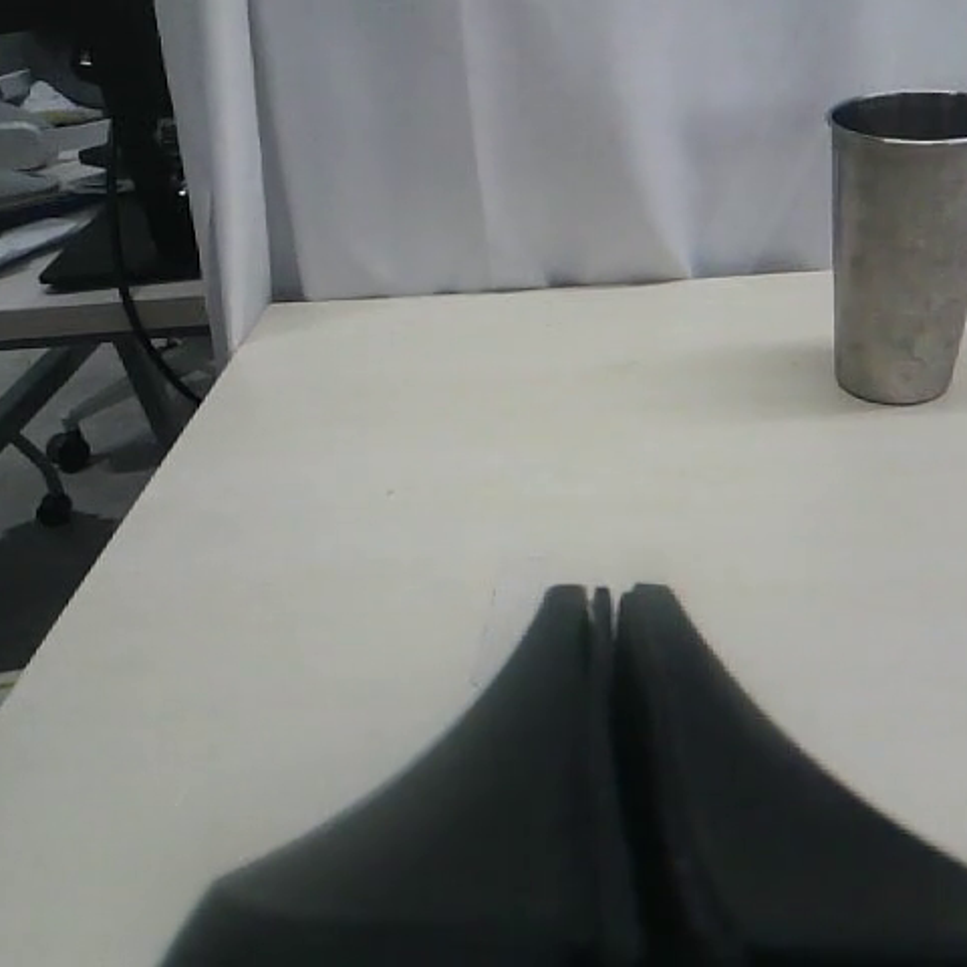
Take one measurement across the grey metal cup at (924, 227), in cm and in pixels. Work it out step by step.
Physical size ~ 15.6 cm
Opposite edges: (924, 93), (924, 399)
Size in the image = 399 - 93 = 306 px
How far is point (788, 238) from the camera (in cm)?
68.8
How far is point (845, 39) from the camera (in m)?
0.620
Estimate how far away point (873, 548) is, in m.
0.429
